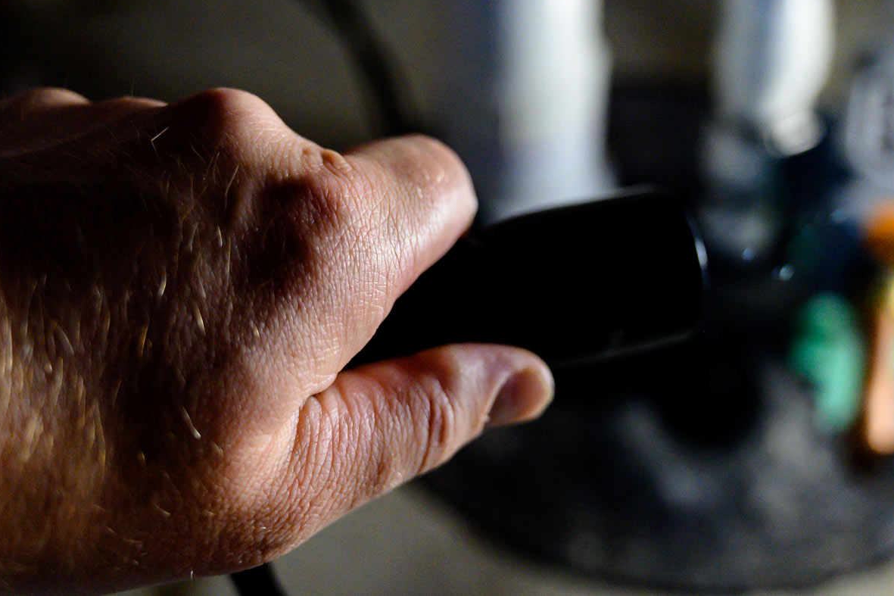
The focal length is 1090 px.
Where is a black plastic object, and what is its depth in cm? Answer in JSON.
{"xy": [559, 286], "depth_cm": 27.3}
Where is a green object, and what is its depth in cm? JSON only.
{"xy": [847, 357], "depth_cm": 44.9}
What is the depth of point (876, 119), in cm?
44.2
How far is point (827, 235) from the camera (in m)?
0.457
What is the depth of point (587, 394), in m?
0.448
